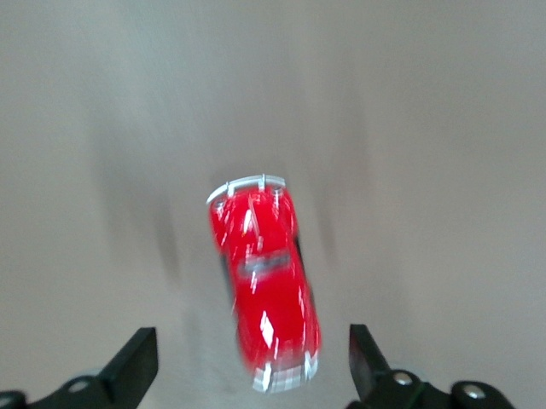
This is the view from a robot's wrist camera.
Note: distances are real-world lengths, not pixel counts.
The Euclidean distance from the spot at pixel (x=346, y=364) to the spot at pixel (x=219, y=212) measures 13 cm.
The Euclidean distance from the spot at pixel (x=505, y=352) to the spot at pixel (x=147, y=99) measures 28 cm.
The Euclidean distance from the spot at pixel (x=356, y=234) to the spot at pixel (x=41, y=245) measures 18 cm.
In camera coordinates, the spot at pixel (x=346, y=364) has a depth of 20 cm.
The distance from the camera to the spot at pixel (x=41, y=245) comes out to 18 cm.
